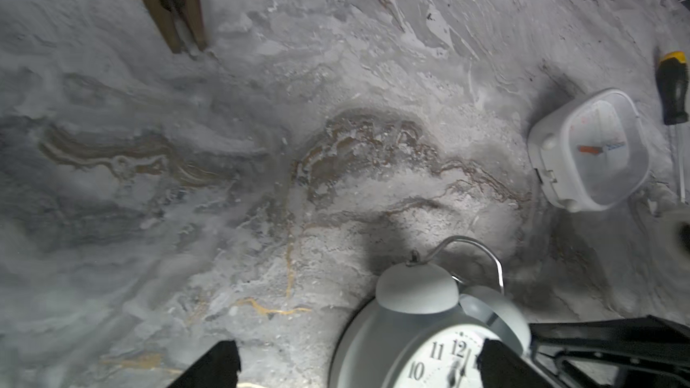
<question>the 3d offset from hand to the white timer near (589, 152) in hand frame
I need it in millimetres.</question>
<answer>right by 202 millimetres / up by 19 millimetres / forward by 172 millimetres</answer>
